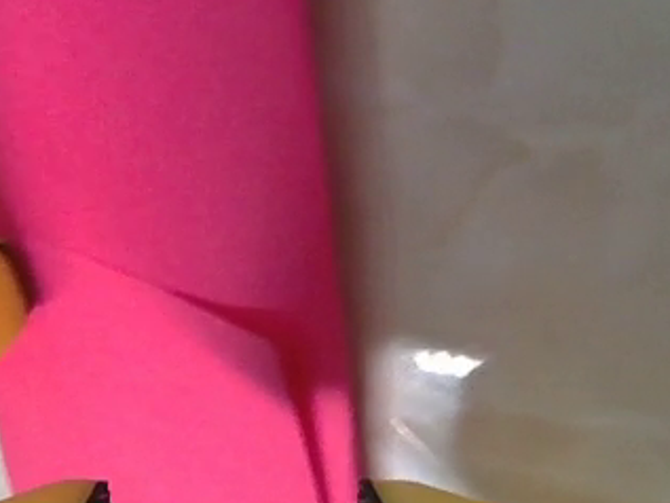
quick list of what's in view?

bright pink sheet-like material, glossy beige surface, yellow-orange gripper tips

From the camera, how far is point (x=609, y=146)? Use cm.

7.7

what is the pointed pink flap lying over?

It's lying over more flat pink material of the same color.

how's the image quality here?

soft and blurry, with a bright glare spot at lower right

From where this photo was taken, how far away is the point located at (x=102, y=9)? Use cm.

10.6

